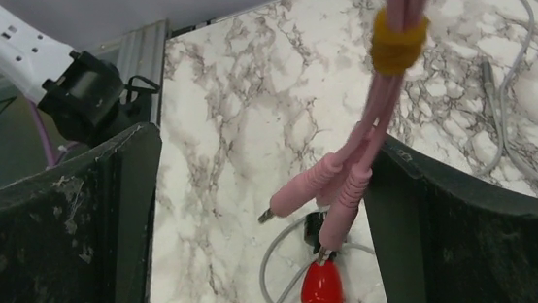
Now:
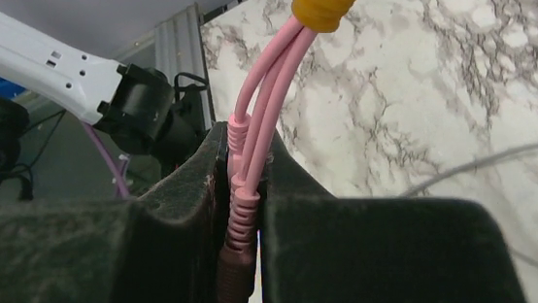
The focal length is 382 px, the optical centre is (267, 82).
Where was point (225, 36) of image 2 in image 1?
[187, 52]
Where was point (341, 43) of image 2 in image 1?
[289, 72]
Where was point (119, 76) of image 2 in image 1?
[71, 59]
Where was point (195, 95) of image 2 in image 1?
[146, 100]
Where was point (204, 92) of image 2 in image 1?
[155, 96]
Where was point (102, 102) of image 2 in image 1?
[48, 80]
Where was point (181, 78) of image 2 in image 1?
[135, 80]
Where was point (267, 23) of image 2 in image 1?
[227, 46]
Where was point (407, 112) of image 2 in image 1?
[334, 139]
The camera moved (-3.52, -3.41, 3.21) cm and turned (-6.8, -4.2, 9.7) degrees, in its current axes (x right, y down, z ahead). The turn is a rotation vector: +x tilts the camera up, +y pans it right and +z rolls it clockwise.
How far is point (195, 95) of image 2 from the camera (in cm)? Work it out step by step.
In image 1: (146, 100)
Lens distortion: small
Corrected for the turn = (146, 100) rotated by (6.8, 4.2, -9.7) degrees = (177, 72)
Disparity in y = 72 - 95 = -23 px
Pixels from centre = 72 - 82 = -10 px
Depth = (focal length * move down - pixels from centre * move ahead) / disparity = (382 * (-3.41) - (-10) * 3.21) / (-23) = (-1302.62 - (-32.1)) / (-23) = -1270.52 / (-23) = 55.2 cm
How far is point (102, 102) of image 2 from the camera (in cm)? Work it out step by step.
In image 1: (48, 80)
Lens distortion: small
Corrected for the turn = (48, 80) rotated by (6.8, 4.2, -9.7) degrees = (82, 69)
Disparity in y = 69 - 102 = -33 px
Pixels from centre = 69 - 82 = -13 px
Depth = (focal length * move down - pixels from centre * move ahead) / disparity = (382 * (-3.41) - (-13) * 3.21) / (-33) = (-1302.62 - (-41.73)) / (-33) = -1260.89 / (-33) = 38.2 cm
